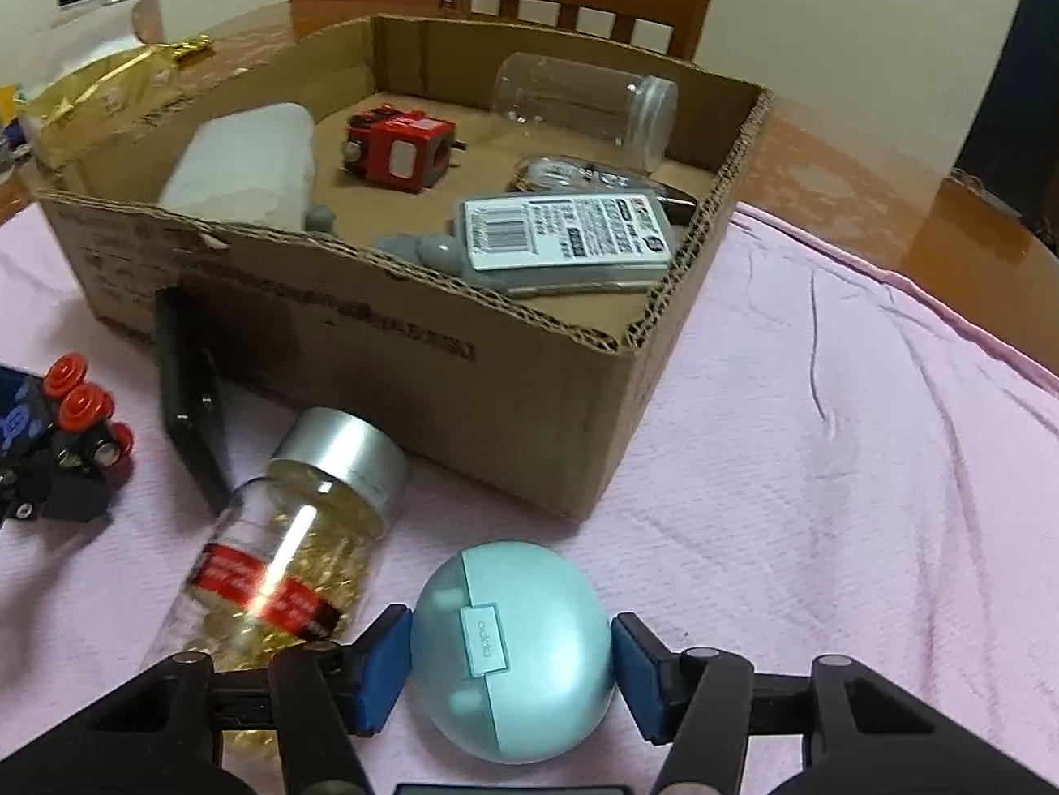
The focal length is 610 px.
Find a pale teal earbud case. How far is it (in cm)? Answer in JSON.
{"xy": [513, 652], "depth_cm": 12.6}
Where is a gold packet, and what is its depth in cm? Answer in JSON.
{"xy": [104, 100], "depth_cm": 32.3}
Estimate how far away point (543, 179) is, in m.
0.25
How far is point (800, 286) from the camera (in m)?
0.26
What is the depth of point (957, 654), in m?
0.16
